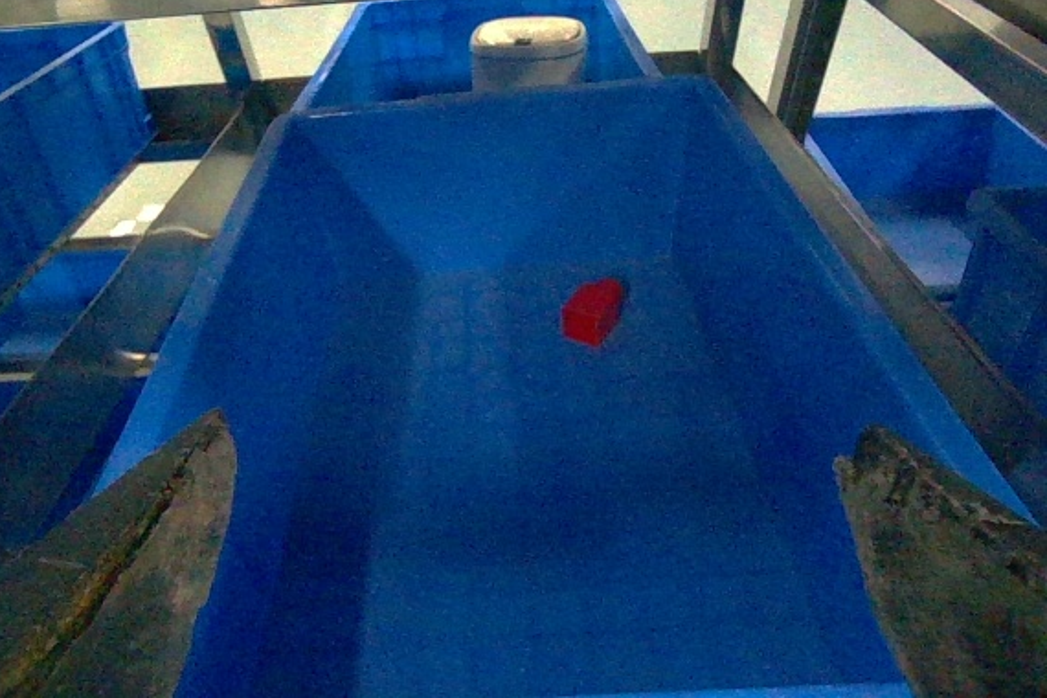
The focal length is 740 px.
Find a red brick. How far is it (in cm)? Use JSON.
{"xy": [592, 309], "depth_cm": 58.5}
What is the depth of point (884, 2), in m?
0.753
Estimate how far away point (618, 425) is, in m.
0.528
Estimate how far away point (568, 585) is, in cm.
43.3
